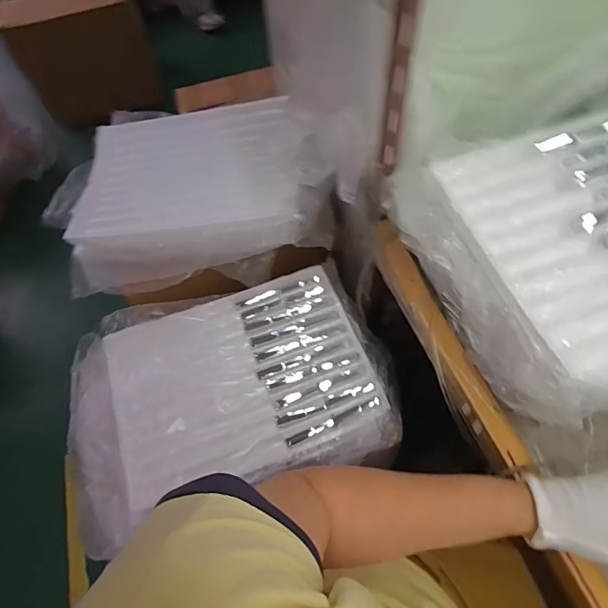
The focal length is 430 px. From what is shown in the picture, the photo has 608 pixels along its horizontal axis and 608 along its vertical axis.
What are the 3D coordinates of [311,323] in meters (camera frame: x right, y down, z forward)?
(0.013, 0.036, 0.775)

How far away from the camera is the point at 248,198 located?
1025 millimetres

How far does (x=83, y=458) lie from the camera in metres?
0.69

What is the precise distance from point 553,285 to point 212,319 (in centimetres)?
54.6

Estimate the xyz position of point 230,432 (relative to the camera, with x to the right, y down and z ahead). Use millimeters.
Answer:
(-116, 203, 683)

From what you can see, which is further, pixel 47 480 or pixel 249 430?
pixel 47 480

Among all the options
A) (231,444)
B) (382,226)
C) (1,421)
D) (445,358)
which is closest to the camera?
(445,358)

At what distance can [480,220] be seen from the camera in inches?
19.84

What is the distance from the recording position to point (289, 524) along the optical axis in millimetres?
282

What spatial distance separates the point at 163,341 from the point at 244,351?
0.470 feet

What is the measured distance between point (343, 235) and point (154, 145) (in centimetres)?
42.0

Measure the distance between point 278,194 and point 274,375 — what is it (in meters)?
0.49

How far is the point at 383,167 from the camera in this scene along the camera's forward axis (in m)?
0.54

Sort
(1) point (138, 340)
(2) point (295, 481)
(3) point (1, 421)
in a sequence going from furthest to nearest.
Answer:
1. (3) point (1, 421)
2. (1) point (138, 340)
3. (2) point (295, 481)

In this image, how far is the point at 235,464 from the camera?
65.7cm

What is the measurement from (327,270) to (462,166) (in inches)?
13.16

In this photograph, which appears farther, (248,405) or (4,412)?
(4,412)

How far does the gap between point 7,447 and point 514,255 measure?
1.61m

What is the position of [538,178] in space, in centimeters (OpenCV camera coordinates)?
(28.8, -15.4, 53.1)

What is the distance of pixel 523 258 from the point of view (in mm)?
485

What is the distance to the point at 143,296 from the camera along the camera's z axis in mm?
784

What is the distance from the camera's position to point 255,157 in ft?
3.24

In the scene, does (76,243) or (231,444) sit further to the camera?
(76,243)
